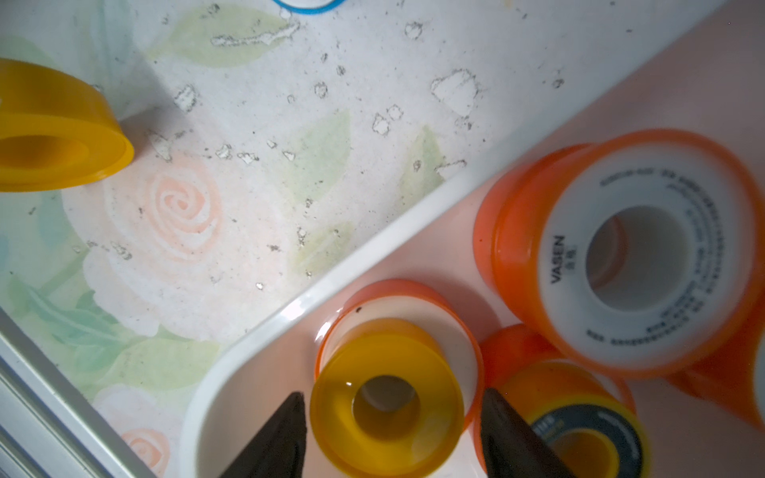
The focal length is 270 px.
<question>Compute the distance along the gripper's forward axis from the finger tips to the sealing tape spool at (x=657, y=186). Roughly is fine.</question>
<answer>13 mm</answer>
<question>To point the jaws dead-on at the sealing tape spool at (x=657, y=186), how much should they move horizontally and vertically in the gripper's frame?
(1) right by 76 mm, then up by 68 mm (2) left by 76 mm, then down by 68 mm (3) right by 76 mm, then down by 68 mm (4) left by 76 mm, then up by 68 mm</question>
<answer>(1)</answer>
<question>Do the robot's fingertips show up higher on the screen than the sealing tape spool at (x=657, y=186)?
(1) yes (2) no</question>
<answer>(2)</answer>
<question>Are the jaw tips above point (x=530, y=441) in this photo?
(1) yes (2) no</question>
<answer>(1)</answer>
